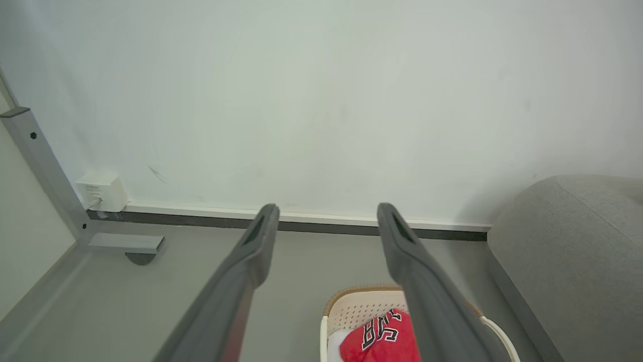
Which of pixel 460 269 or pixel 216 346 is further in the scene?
pixel 460 269

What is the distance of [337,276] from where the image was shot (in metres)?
0.645

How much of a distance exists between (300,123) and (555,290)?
0.621 m

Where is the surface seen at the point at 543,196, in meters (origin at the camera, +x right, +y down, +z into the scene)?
(0.477, 0.013, 0.512)

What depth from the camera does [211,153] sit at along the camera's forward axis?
1.996 ft

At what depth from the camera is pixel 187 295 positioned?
0.558 meters

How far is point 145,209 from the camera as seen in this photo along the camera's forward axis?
68.6cm

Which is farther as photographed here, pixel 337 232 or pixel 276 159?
pixel 337 232

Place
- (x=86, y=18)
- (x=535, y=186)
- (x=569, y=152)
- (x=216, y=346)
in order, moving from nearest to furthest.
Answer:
(x=216, y=346), (x=86, y=18), (x=535, y=186), (x=569, y=152)

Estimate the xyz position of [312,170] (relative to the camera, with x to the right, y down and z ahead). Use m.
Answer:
(-0.026, -0.055, 0.643)

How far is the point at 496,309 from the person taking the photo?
60.6 cm

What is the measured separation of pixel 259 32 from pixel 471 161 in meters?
0.587

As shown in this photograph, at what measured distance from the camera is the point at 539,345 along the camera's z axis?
0.489m

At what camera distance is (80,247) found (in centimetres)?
54.9

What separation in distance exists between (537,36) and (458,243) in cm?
58.2

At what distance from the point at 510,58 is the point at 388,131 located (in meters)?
0.287

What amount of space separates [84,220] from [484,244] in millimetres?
1117

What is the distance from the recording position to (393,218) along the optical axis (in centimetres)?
9.4

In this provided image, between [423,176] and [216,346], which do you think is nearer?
[216,346]

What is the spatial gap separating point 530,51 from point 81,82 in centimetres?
96.0

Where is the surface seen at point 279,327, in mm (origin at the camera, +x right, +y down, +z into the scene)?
(-92, 296, 523)

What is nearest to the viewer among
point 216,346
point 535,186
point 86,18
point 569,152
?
point 216,346

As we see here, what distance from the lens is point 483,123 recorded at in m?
0.578
